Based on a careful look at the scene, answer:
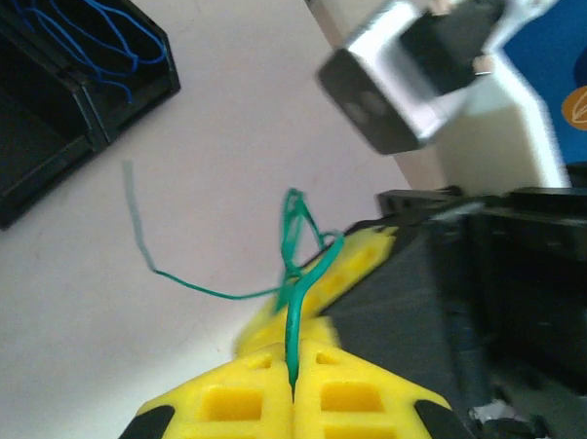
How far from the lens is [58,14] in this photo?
40.1 cm

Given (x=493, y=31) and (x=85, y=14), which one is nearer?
(x=493, y=31)

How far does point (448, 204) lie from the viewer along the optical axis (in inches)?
4.74

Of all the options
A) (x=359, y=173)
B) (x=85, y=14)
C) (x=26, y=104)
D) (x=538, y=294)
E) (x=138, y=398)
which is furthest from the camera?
(x=359, y=173)

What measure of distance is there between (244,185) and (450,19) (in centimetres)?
39.6

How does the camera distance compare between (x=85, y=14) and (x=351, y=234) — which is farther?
(x=85, y=14)

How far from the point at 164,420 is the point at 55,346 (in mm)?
323

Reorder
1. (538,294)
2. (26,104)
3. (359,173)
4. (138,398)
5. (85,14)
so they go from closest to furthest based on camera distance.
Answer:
(538,294) → (138,398) → (26,104) → (85,14) → (359,173)

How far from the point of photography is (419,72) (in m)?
0.108

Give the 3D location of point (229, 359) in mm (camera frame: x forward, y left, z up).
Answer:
(394, 66, -145)

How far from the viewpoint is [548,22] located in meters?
0.530

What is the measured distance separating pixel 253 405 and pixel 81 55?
44.3 centimetres

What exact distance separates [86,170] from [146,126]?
0.090 meters

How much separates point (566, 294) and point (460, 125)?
0.064 meters

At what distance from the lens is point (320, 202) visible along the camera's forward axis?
1.789ft

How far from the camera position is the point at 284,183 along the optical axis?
1.709 ft

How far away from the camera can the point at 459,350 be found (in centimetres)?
11.3

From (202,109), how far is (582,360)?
0.472 metres

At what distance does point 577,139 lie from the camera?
1.797 ft

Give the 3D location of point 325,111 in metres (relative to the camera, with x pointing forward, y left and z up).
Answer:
(0.623, -0.051, 0.176)

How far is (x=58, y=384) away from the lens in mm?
310

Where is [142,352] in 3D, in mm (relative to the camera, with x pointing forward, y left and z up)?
(352, 140, -124)
